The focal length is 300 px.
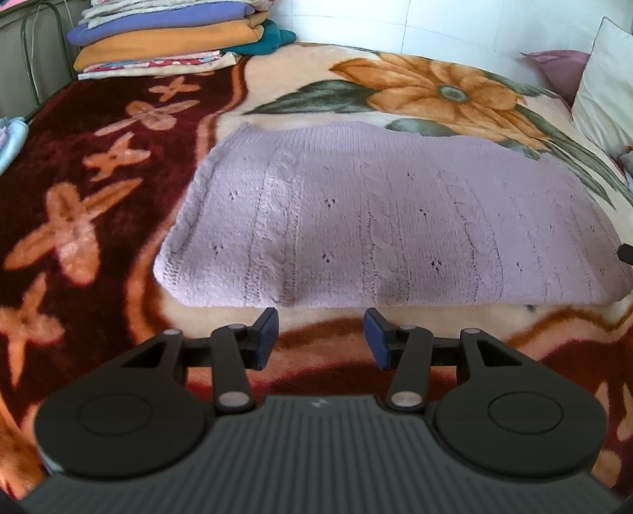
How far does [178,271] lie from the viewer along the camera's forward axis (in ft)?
0.549

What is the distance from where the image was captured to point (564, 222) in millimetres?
248

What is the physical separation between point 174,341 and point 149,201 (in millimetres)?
219

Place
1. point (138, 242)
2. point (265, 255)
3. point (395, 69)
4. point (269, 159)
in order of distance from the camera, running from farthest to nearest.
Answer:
point (395, 69), point (269, 159), point (138, 242), point (265, 255)

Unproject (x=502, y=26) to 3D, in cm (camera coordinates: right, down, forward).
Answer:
(59.2, -71.0, 61.9)

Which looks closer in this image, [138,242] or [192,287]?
[192,287]

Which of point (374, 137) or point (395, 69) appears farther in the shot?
point (395, 69)

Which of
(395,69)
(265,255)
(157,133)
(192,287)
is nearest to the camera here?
(192,287)

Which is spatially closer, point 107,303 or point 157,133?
point 107,303

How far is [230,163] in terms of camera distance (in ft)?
0.815

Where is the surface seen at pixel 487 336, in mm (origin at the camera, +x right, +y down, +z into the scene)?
(58, 32, 87)

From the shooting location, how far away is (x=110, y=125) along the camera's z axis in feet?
1.142

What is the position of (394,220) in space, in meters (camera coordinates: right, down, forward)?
(0.056, -0.018, 0.221)

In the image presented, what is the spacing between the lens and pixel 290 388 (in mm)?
158

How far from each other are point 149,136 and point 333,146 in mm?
254

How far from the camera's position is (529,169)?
1.004 feet

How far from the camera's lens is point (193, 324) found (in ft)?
0.585

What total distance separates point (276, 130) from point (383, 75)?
1.167ft

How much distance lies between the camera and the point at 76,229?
0.218 metres

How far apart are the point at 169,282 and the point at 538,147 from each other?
1.874ft

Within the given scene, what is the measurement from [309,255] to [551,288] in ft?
0.695

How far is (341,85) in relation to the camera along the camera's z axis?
0.512 m

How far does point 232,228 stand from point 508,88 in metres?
0.794
